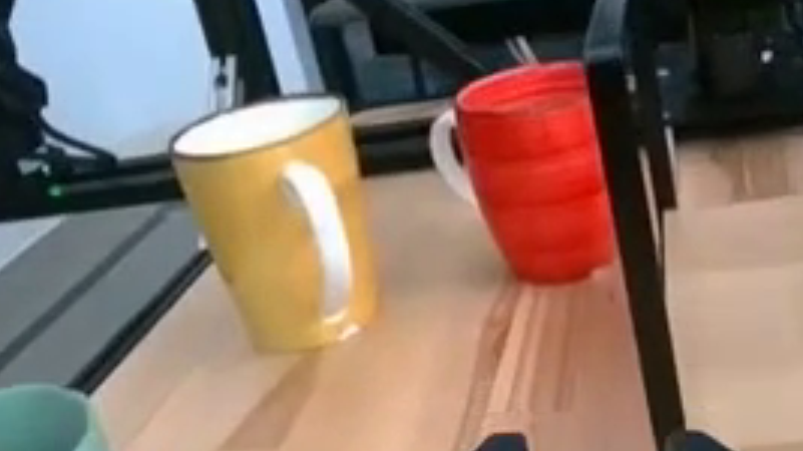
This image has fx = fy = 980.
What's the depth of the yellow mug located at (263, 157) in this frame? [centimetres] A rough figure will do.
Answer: 46 cm
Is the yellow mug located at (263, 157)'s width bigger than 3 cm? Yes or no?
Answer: yes
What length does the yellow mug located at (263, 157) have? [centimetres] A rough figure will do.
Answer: 13 cm
